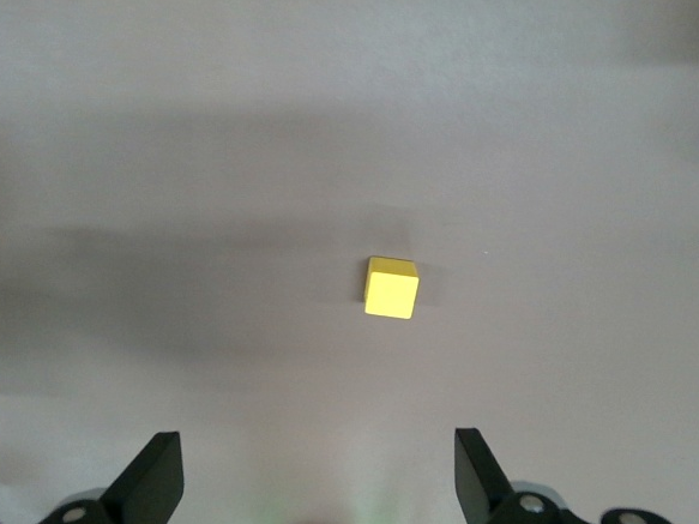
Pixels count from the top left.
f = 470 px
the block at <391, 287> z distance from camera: 19.1 inches
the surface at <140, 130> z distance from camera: 18.9 inches
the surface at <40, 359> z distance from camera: 23.0 inches
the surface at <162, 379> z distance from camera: 23.2 inches
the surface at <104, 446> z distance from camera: 24.9 inches
